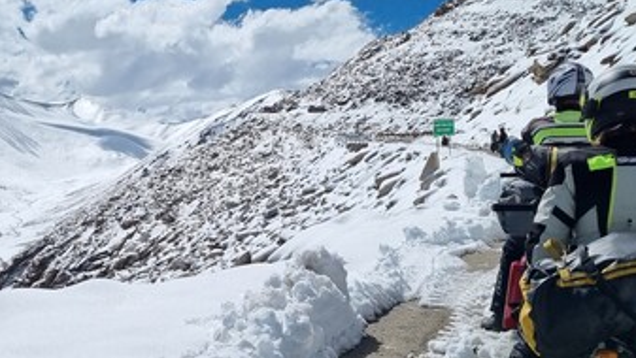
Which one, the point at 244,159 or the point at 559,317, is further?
the point at 244,159

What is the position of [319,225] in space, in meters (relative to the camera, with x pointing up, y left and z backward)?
(-1.31, -0.02, -22.30)

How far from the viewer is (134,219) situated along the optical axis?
150ft

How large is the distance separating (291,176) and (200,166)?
14.5 m

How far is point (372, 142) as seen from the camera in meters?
36.2

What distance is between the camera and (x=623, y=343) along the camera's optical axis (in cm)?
347

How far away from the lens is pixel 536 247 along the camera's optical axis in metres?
4.29

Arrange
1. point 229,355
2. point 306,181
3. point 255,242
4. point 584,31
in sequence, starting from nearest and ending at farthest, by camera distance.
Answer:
point 229,355, point 255,242, point 306,181, point 584,31

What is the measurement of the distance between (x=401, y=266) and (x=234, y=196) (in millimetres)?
25780

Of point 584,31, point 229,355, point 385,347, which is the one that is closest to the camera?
point 229,355

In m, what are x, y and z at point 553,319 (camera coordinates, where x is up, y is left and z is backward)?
(-0.59, -0.96, -3.38)

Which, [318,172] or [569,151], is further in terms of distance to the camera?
[318,172]

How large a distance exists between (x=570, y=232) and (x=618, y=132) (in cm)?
54

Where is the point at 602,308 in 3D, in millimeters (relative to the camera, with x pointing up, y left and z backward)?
(-525, -1131, -3315)

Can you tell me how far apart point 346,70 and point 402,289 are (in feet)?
190

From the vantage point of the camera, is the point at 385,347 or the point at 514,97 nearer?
the point at 385,347

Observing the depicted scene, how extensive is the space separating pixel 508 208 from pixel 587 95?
169cm

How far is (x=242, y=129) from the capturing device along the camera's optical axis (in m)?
55.6

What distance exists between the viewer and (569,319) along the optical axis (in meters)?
3.35

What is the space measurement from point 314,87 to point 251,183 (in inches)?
1167

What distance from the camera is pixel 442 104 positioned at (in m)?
48.8

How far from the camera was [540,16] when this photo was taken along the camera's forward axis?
206ft

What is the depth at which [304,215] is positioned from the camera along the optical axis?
2761 centimetres
